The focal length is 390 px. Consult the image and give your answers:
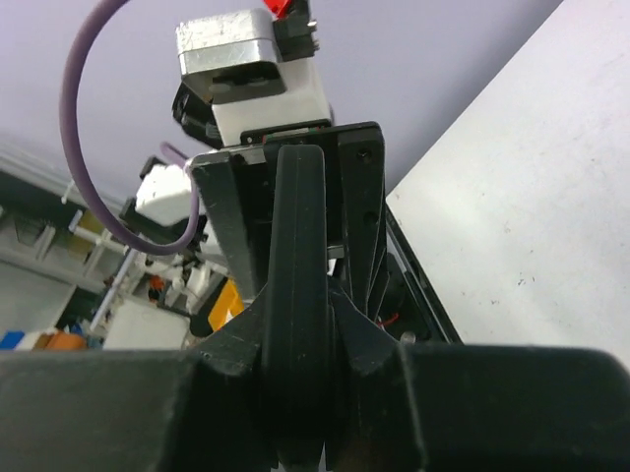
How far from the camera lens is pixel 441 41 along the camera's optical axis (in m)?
0.692

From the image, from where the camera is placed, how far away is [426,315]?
1.914 feet

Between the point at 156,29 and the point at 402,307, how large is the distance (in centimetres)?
60.1

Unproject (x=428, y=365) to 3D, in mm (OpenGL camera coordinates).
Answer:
(10, -11, -33)

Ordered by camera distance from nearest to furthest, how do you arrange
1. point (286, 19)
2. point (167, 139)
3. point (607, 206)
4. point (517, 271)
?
point (286, 19) < point (607, 206) < point (517, 271) < point (167, 139)

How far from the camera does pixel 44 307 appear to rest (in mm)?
2567

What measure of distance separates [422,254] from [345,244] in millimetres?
487

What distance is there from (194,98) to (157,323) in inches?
114.64

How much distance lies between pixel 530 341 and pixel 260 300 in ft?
1.428

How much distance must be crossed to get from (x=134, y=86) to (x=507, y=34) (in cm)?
67.3

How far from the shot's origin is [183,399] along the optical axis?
0.112 ft

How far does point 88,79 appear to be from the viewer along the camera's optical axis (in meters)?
0.648

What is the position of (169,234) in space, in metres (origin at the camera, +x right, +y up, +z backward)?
(-0.190, 0.000, -0.514)

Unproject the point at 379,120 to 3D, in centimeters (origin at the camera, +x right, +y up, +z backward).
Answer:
(13.1, 22.5, -76.1)

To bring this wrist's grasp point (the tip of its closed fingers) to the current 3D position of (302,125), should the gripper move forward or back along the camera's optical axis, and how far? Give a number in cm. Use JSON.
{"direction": "forward", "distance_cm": 5.8}

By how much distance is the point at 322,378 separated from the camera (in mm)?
71

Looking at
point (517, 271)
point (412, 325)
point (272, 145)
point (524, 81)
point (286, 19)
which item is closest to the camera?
point (286, 19)

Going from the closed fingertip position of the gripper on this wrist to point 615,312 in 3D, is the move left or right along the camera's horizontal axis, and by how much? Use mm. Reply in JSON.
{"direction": "right", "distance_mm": 306}

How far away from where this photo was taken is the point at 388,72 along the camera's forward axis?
27.99 inches

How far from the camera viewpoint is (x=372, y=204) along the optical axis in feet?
0.629

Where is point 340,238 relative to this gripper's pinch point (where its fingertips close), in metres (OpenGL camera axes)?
(0.017, 0.017, -0.054)

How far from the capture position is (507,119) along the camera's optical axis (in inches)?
24.60

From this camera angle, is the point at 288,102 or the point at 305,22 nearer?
the point at 305,22

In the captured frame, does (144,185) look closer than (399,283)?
Yes

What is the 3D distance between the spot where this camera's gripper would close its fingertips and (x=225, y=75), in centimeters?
9.7

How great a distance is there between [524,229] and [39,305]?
2.977 meters

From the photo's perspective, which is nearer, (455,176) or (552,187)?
(552,187)
